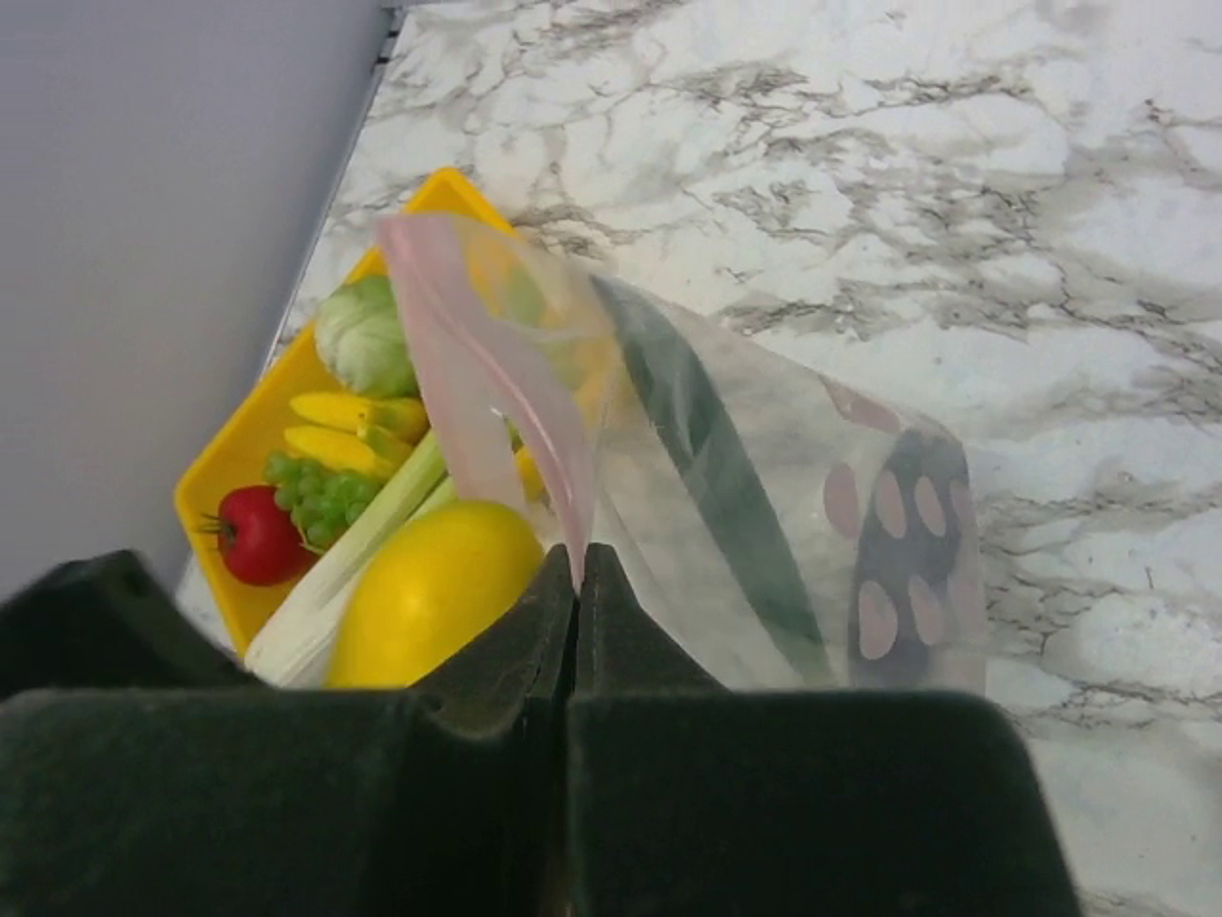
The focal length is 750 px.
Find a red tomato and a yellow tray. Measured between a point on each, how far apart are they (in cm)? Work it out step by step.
Red tomato: pixel (260, 545), depth ≈ 57.6 cm
Yellow tray: pixel (231, 463), depth ≈ 64.3 cm
Gap across the image ≈ 8.5 cm
Depth gap = 64.3 - 57.6 = 6.7 cm
Straight-line distance = √(gap across the image² + depth gap²) = √(8.5² + 6.7²) = 10.8 cm
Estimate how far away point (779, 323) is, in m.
0.491
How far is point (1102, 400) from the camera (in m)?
0.398
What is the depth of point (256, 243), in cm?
73.4
